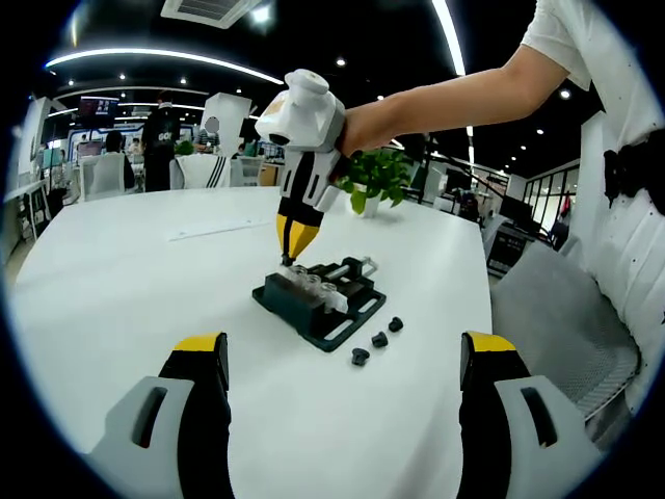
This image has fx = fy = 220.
the spot at pixel (324, 176) z-depth - 22.8 centimeters.
the spot at pixel (364, 415) z distance from camera - 14.9 centimeters.
depth of the spot at pixel (259, 67) - 290.2 centimeters.
range to the spot at pixel (318, 395) - 16.4 centimeters.
far object the spot at pixel (337, 266) vs the spot at pixel (190, 202) - The spot at pixel (190, 202).
the spot at pixel (353, 141) camera range - 22.6 centimeters.
